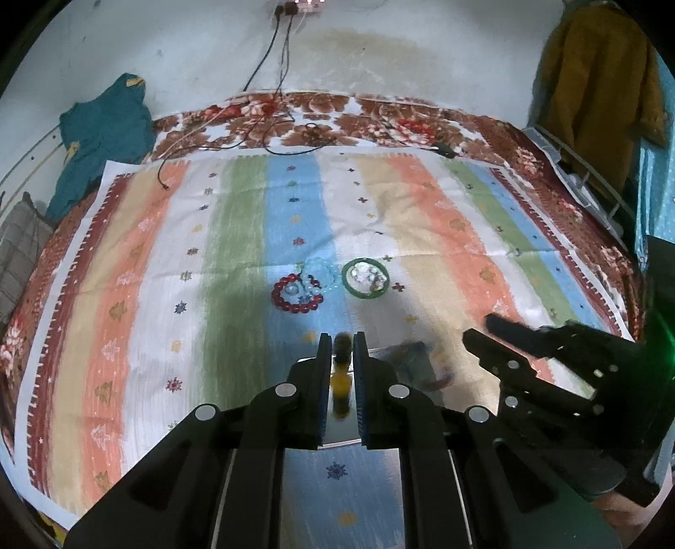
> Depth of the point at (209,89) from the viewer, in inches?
26.1
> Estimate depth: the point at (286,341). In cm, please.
32.0
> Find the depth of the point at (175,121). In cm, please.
64.4
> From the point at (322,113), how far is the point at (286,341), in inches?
30.3
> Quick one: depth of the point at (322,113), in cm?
75.0
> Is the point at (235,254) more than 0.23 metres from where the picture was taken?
yep
